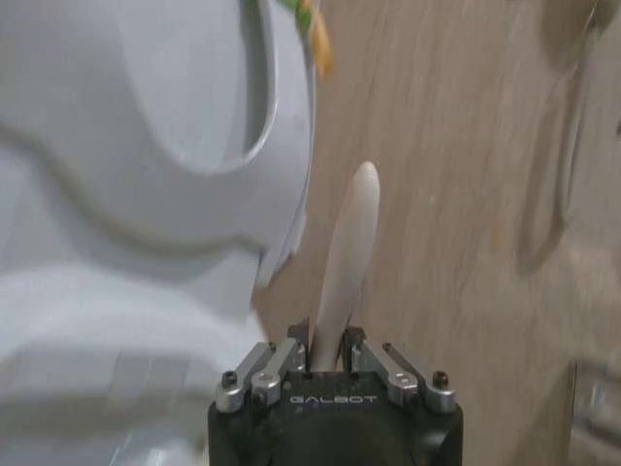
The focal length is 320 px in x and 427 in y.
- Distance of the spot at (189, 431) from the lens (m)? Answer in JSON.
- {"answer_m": 0.364}
